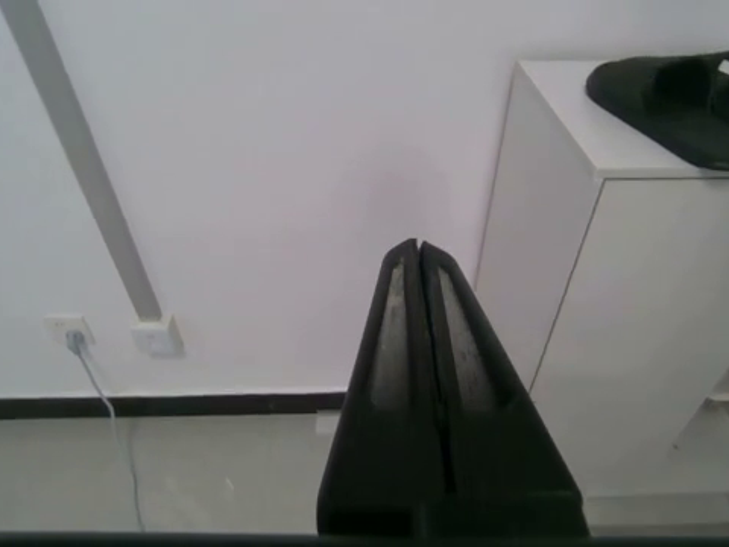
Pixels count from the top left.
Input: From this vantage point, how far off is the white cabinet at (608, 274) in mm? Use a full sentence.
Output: Along the camera's viewing axis, the white cabinet at (608, 274) is 539 mm out.
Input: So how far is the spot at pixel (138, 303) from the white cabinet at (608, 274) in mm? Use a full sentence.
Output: A string stretched from the spot at pixel (138, 303) to the white cabinet at (608, 274) would measure 780 mm.
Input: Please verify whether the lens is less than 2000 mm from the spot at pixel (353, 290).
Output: Yes.
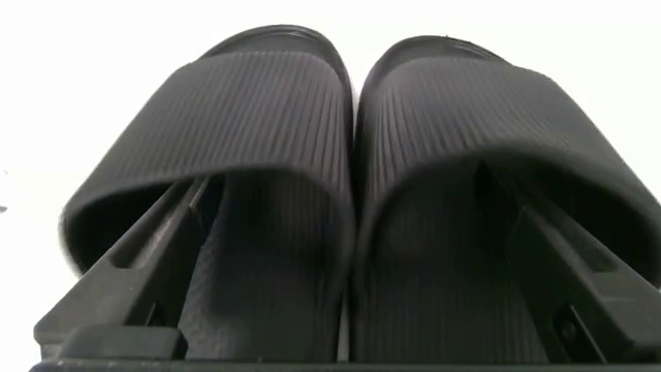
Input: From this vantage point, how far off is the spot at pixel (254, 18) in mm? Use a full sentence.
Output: Along the camera's viewing axis, the spot at pixel (254, 18) is 277 mm out.
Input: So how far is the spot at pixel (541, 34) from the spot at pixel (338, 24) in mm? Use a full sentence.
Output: A string stretched from the spot at pixel (541, 34) to the spot at pixel (338, 24) would measure 159 mm.
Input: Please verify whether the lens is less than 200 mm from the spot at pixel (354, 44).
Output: No.
